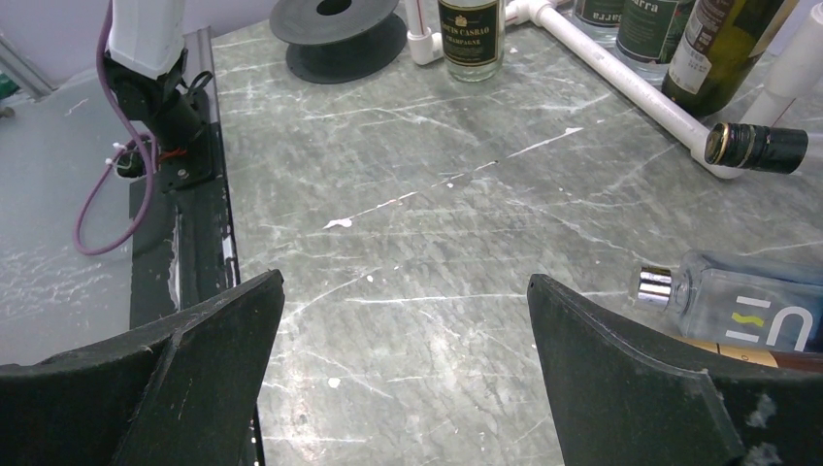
<question>In the approach direction, what's the distance between the fingertips and the dark green wine bottle at pixel [733, 26]?
a) 14 cm
b) 31 cm
c) 21 cm</question>
<answer>b</answer>
<question>Which way is the dark green wine bottle at pixel [733, 26] from the gripper, left or right?
a) right
b) left</question>
<answer>a</answer>
